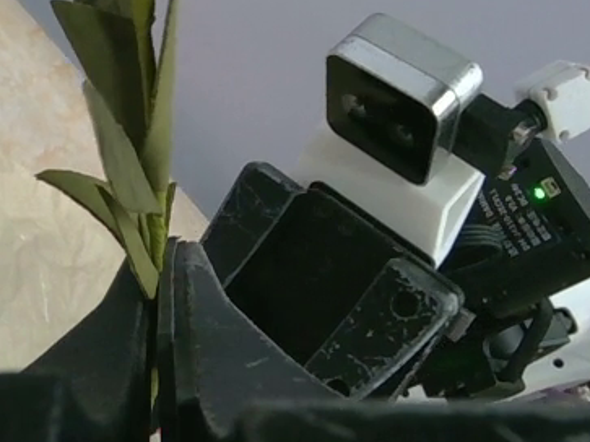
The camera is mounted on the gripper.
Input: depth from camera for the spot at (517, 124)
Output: Approximately 22.2 cm.
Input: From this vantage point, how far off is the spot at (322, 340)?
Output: 22.5 cm or so.
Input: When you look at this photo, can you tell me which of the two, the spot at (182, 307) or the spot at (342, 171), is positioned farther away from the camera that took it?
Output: The spot at (342, 171) sits farther back.
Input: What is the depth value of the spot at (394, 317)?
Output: The camera is 21.4 cm from the spot at (394, 317).
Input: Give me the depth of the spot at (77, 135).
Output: That's 71.6 cm.
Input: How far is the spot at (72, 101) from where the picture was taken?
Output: It's 73.9 cm away.
